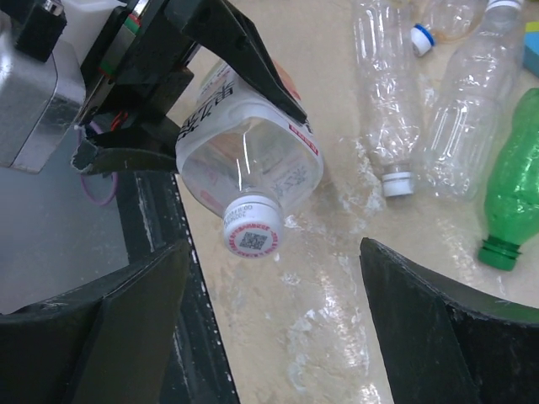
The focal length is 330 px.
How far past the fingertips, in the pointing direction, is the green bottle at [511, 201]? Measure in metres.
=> Something like 0.098 metres.
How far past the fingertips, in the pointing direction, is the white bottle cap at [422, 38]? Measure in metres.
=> Something like 0.280 metres.
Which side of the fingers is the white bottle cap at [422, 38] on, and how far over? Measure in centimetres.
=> Best guess: 15.6 centimetres right.
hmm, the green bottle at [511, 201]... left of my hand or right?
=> right
